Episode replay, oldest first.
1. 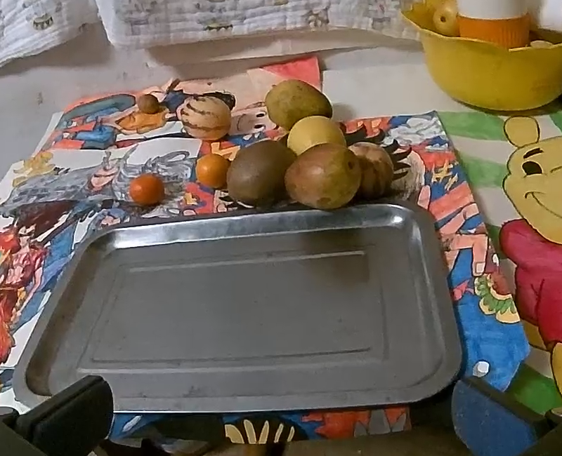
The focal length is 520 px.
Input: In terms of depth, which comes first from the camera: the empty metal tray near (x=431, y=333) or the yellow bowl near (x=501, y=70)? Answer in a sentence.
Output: The empty metal tray is nearer the lens.
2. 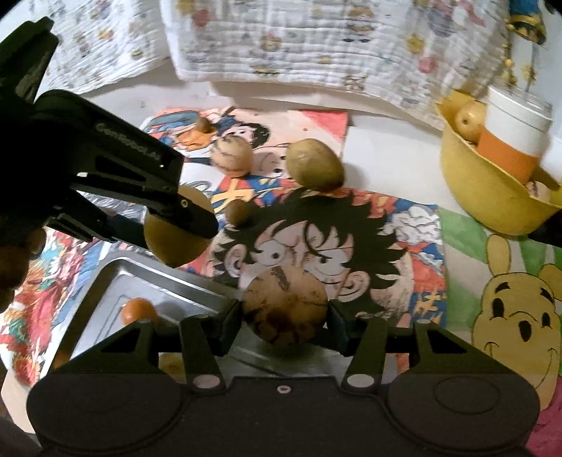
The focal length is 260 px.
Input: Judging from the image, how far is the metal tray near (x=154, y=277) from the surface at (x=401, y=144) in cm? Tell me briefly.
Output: Best guess: 36.8 cm.
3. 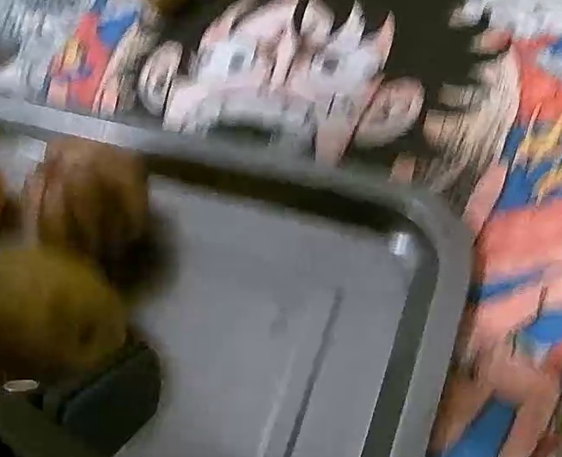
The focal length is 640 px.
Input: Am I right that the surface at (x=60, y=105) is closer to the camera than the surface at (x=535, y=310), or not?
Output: no
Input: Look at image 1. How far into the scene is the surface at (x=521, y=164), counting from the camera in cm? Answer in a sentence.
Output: It's about 46.5 cm away.
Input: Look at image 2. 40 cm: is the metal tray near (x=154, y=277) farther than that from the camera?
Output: no
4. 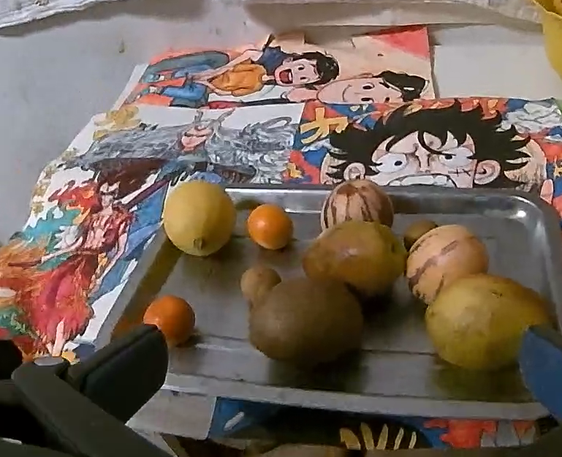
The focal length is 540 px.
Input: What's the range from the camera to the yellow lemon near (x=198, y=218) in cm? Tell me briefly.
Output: Around 39.1 cm.
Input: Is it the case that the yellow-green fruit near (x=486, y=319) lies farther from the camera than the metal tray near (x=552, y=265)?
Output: no
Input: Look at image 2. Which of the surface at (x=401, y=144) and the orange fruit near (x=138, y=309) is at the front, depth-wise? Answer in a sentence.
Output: The closer one is the orange fruit near (x=138, y=309).
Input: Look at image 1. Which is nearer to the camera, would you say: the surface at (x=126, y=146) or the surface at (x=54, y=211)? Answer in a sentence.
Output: The surface at (x=54, y=211) is nearer.
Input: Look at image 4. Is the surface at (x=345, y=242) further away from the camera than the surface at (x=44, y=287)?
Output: no
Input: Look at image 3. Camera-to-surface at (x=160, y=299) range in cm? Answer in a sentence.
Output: Its depth is about 24.8 cm.
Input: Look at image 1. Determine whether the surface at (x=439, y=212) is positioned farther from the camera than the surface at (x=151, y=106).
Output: no
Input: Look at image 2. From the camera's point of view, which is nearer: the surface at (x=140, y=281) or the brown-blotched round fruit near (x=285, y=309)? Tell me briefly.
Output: Looks like the brown-blotched round fruit near (x=285, y=309).
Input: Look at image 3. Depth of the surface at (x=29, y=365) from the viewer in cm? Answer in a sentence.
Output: It's roughly 19.9 cm from the lens.
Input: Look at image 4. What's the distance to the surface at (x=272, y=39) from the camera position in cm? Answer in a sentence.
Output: I'd say 68.9 cm.
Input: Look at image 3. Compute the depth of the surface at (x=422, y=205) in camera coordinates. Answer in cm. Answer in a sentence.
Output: That's 23.8 cm.
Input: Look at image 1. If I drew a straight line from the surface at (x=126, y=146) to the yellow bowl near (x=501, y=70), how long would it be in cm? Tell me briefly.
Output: Roughly 42.9 cm in a straight line.
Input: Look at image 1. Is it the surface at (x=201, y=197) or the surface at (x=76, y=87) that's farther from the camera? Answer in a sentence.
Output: The surface at (x=76, y=87) is further.
